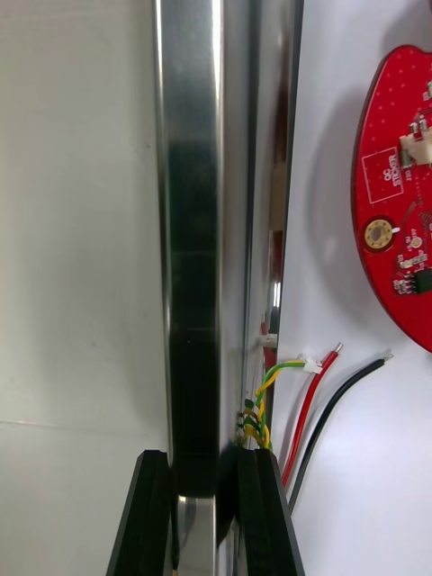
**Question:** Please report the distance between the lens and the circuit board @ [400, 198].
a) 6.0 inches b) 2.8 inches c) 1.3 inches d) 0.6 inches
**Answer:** b

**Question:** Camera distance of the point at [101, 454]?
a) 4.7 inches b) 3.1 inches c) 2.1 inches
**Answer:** a

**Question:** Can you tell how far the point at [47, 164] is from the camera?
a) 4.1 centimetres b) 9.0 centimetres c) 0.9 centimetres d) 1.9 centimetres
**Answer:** b

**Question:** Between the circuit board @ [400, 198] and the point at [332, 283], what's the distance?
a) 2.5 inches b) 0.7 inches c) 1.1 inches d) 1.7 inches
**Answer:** c

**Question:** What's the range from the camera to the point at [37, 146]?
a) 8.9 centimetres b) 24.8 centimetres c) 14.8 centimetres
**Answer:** a

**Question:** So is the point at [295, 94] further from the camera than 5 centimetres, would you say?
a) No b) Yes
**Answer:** b

